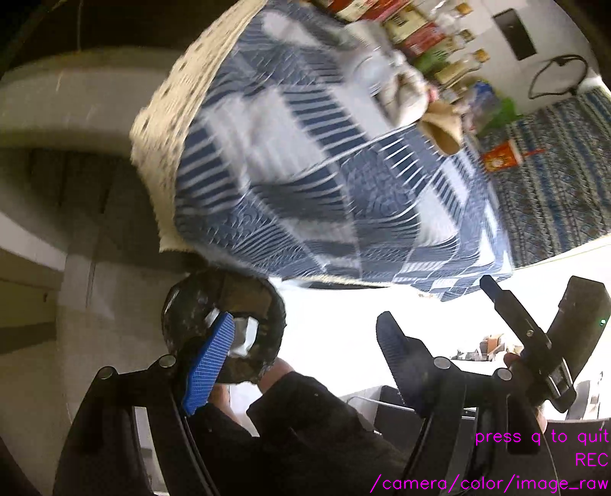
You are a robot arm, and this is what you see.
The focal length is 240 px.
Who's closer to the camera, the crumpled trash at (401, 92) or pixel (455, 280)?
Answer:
the crumpled trash at (401, 92)
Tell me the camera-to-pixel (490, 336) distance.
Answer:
84.7 inches
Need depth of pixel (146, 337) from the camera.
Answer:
28.1 inches
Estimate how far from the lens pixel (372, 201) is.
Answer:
7.5 inches
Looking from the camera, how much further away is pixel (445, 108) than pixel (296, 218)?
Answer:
1.6 inches
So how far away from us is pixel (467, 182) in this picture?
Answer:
14.2 inches
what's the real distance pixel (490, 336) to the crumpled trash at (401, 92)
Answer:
124.5 inches
